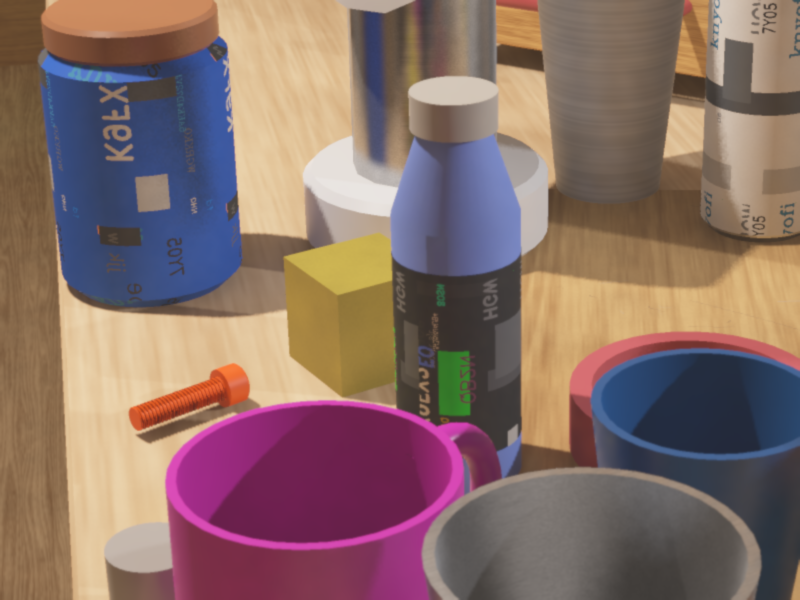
Q: How far from the camera would you say the bottle near (458,269) is in cm? Answer in JSON.
A: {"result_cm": 64.7}
Q: How far from the camera would you say the jar near (140,148) is in cm? Answer in JSON.
A: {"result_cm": 80.4}
Q: How far from the camera would you say the mug near (315,499) is in cm? Answer in JSON.
A: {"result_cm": 58.9}
